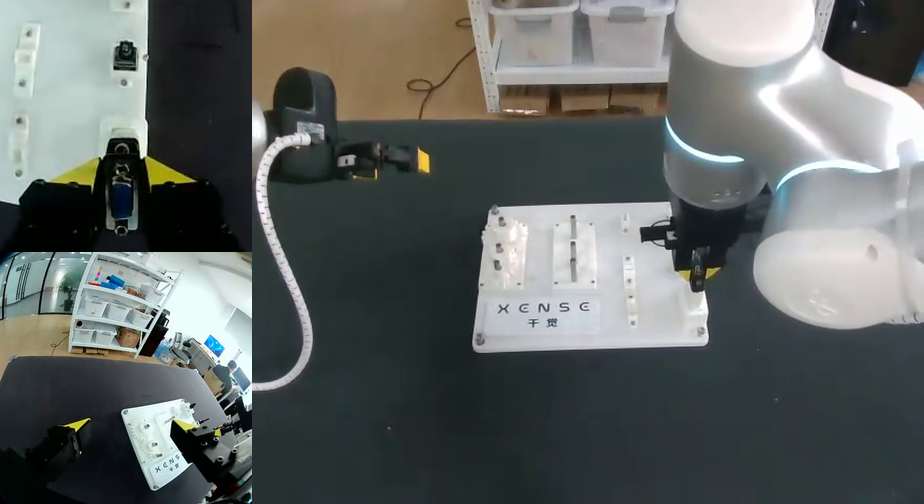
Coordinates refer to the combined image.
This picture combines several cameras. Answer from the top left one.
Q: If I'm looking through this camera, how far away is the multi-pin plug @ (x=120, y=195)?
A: about 0.10 meters
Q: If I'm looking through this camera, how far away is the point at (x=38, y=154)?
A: about 0.18 meters
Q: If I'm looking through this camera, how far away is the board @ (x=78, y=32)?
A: about 0.18 meters
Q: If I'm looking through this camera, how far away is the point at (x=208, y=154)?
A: about 0.20 meters
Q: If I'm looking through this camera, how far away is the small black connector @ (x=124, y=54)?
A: about 0.16 meters
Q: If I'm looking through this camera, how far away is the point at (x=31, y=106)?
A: about 0.18 meters
